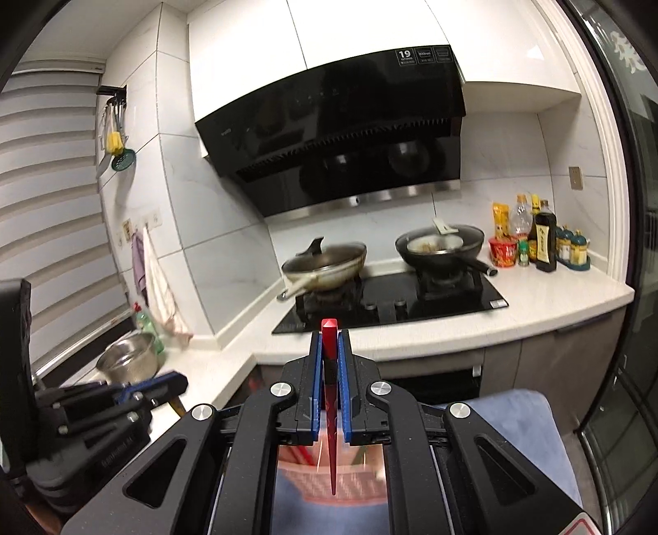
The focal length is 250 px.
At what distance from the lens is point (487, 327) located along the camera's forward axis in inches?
22.21

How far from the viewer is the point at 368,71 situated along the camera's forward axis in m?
0.56

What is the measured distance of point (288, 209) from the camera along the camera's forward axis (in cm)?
110.3

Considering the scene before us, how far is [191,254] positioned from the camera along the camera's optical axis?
732 mm

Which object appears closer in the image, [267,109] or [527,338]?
[527,338]

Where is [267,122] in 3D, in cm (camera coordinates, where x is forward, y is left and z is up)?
(70.5, 20.8, 50.6)

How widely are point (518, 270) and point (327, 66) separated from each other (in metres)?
0.99

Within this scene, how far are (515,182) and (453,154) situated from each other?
0.39m

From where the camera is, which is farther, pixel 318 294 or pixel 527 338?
pixel 318 294

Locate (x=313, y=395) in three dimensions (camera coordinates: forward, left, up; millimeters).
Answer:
(82, 6, -41)

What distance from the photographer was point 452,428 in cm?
6.0

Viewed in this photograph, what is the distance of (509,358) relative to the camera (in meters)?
0.57

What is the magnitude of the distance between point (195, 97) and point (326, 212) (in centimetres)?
78.3

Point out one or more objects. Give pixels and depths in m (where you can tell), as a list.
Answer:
- pink basket (325, 480): 0.263 m
- red chopstick (330, 412)

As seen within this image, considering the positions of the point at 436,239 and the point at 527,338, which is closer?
the point at 527,338

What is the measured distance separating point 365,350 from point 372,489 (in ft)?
1.28

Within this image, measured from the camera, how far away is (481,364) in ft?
1.96

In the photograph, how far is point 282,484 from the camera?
1.140 feet
